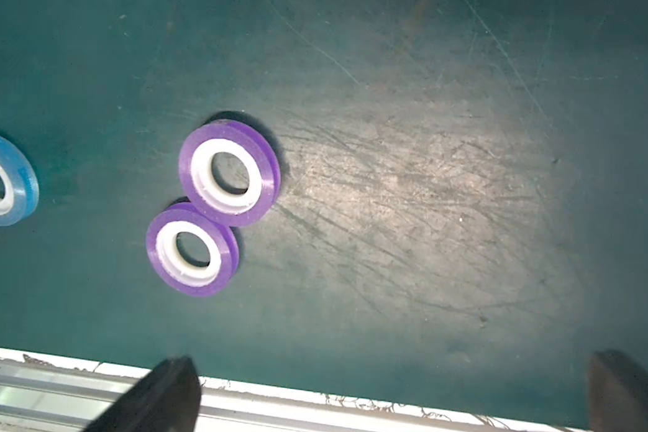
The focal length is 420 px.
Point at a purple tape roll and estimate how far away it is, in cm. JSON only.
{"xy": [200, 281], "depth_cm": 24.4}
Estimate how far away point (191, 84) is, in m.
0.21
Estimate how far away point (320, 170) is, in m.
0.22
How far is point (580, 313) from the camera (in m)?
0.21
